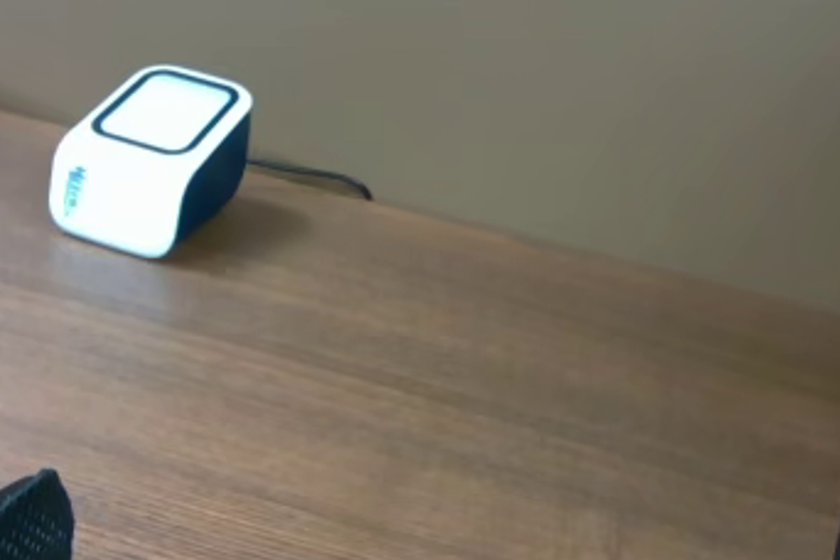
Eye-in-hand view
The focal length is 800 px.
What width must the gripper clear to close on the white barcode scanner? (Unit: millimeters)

109 millimeters

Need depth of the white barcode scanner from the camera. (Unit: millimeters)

483 millimeters

